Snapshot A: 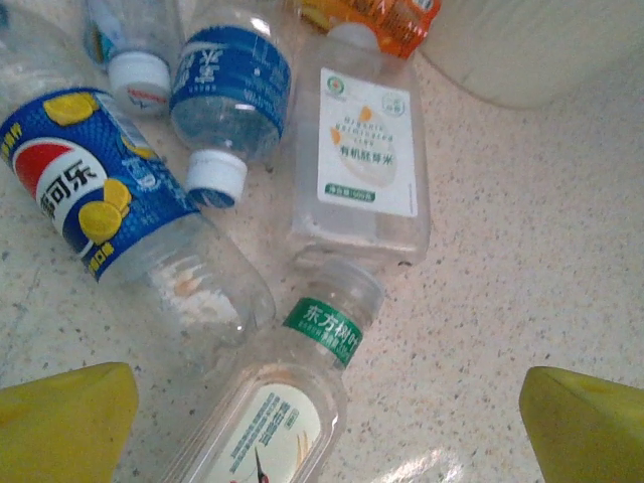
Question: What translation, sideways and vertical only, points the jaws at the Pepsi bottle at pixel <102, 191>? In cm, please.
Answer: 9.6 centimeters left / 1.7 centimeters up.

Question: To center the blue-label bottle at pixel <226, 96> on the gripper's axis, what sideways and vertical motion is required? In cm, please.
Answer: 5.1 centimeters left / 4.9 centimeters up.

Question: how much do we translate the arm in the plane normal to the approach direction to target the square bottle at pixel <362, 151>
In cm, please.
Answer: 1.9 centimeters right / 1.7 centimeters up.

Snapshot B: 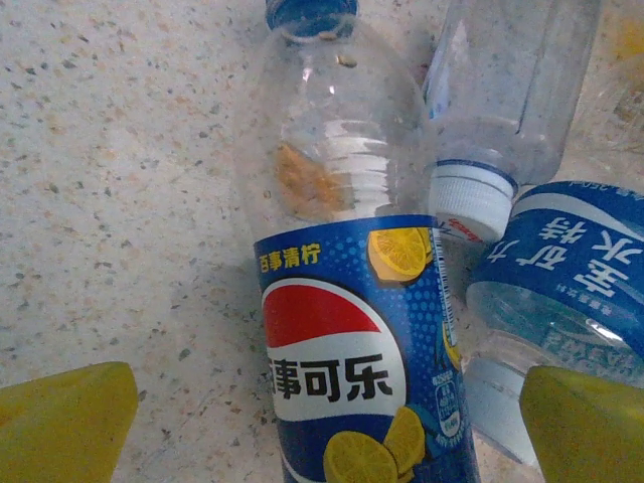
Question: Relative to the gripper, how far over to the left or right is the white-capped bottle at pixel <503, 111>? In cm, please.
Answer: 6.2 centimeters right.

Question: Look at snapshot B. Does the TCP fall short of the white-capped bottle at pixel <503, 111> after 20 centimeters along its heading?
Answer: Nope.

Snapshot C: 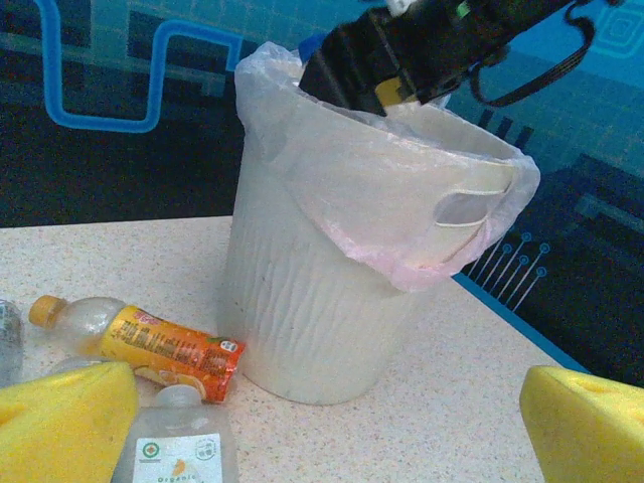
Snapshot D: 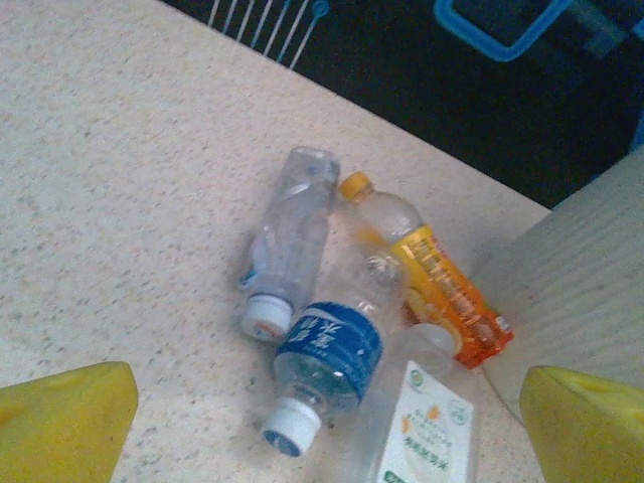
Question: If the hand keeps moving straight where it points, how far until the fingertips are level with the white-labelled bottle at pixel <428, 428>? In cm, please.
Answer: 10.4 centimeters.

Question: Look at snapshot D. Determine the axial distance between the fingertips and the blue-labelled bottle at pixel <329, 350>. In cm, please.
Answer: 11.4 centimeters.

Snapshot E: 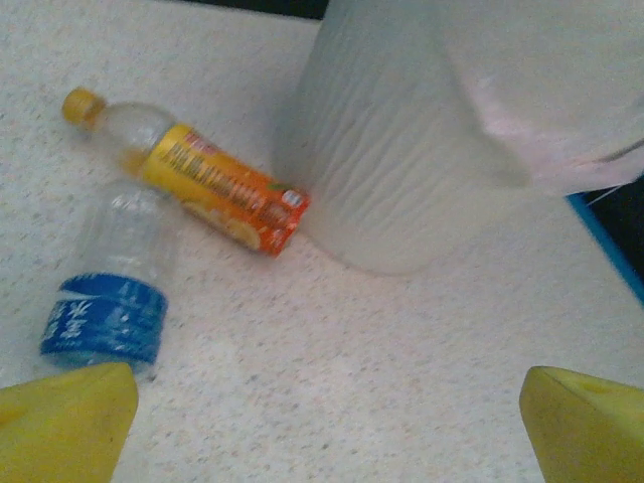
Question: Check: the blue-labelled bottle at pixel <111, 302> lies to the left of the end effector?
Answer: Yep.

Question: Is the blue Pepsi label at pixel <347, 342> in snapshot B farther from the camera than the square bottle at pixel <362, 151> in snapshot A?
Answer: Nope.

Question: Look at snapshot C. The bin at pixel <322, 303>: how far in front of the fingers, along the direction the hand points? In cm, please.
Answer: 20.8 centimeters.

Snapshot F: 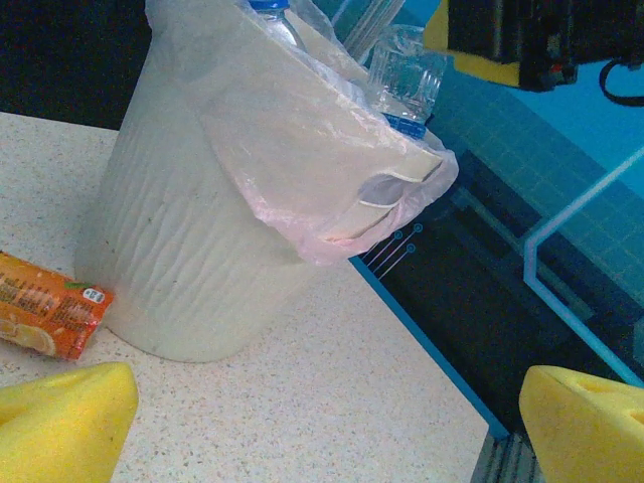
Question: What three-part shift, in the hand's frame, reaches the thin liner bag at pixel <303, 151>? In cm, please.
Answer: 1.6 centimeters left / 1.2 centimeters up / 17.3 centimeters forward.

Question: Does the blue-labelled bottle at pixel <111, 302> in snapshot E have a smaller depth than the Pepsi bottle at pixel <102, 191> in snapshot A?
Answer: Nope.

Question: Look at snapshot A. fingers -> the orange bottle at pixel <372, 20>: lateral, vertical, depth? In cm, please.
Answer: 3.0 centimeters right / 8.6 centimeters up / 24.5 centimeters forward.

